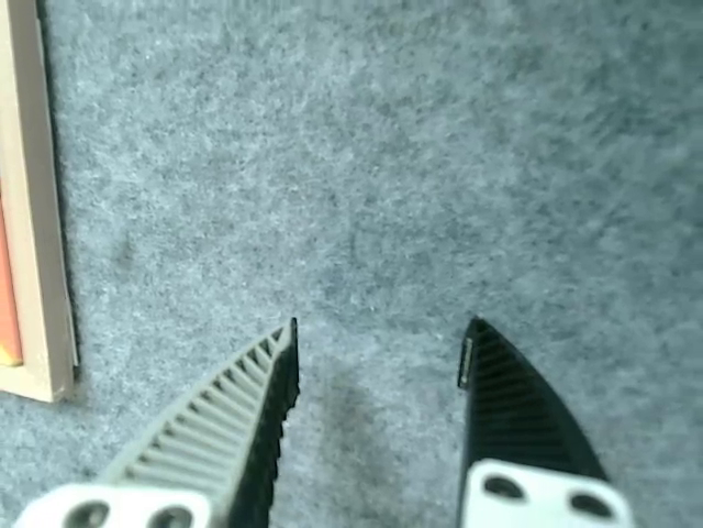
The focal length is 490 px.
Q1. Is the surface at (402,19) nearer than 2 inches to the camera or not?
Options: Yes | No
A1. No

Q2. what is distance of the surface at (698,307) to the camera
Options: 5.6 inches | 10.2 inches
A2. 5.6 inches

Q3. How far does the camera sit from the surface at (281,23)?
Options: 1.2 inches | 2.1 inches | 3.5 inches | 6.0 inches
A3. 6.0 inches

Q4. What's the as-the-crow-flies distance from the surface at (698,307) to the surface at (402,19)?
Options: 4.7 inches | 7.5 inches
A4. 4.7 inches

